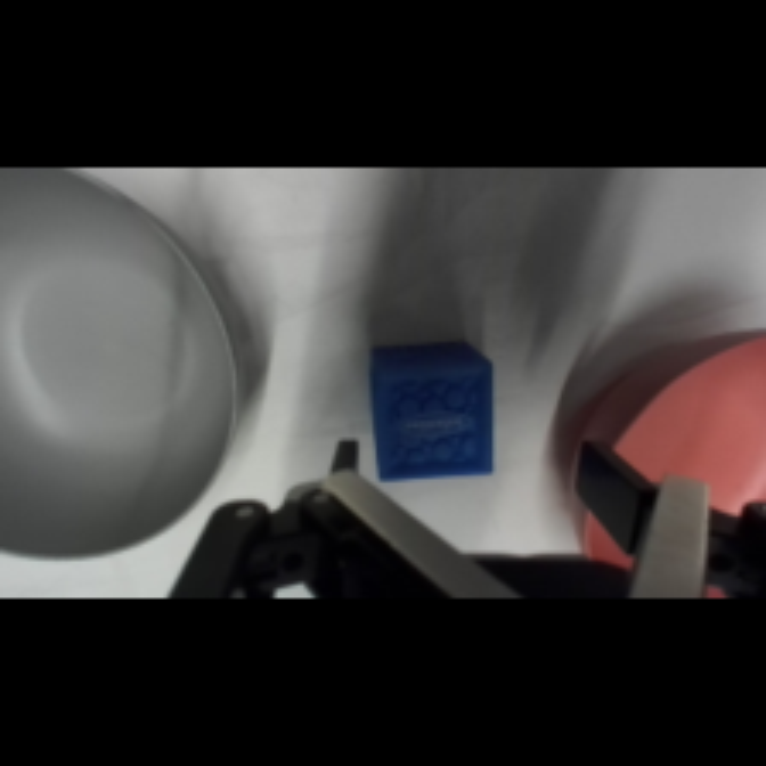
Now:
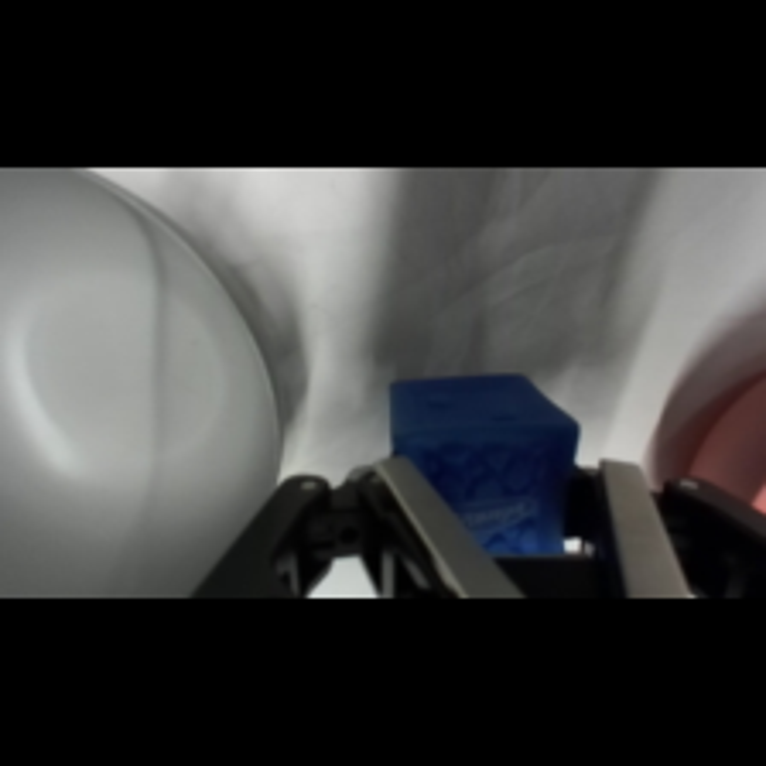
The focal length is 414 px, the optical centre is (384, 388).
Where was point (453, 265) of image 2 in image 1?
[392, 269]
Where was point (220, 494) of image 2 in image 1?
[187, 454]
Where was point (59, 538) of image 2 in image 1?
[42, 488]
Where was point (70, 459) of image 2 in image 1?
[53, 421]
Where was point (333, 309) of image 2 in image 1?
[291, 301]
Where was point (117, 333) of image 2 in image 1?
[103, 311]
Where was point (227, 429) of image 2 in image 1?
[196, 399]
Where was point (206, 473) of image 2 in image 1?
[176, 437]
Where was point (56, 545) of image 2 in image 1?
[38, 493]
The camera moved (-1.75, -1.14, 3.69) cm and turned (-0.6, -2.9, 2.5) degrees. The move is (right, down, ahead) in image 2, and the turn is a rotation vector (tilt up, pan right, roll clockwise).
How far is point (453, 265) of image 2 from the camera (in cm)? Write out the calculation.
Match in image 1: (392, 269)
Lens distortion: small
Corrected for the turn = (392, 269) rotated by (0.6, 2.9, -2.5) degrees = (408, 263)
Disparity in x = 408 - 453 = -45 px
Pixels from centre = 408 - 384 = 24 px
Depth = (focal length * move right - pixels from centre * move ahead) / disparity = (414 * (-1.75) - 24 * 3.69) / (-45) = (-724.5 - 88.56) / (-45) = -813.06 / (-45) = 18.1 cm
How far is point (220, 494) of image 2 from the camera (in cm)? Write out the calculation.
Match in image 1: (187, 454)
Lens distortion: small
Corrected for the turn = (187, 454) rotated by (0.6, 2.9, -2.5) degrees = (215, 456)
Disparity in y = 456 - 494 = -38 px
Pixels from centre = 456 - 388 = 68 px
Depth = (focal length * move down - pixels from centre * move ahead) / disparity = (414 * (-1.14) - 68 * 3.69) / (-38) = (-471.96 - 250.92) / (-38) = -722.88 / (-38) = 19.0 cm
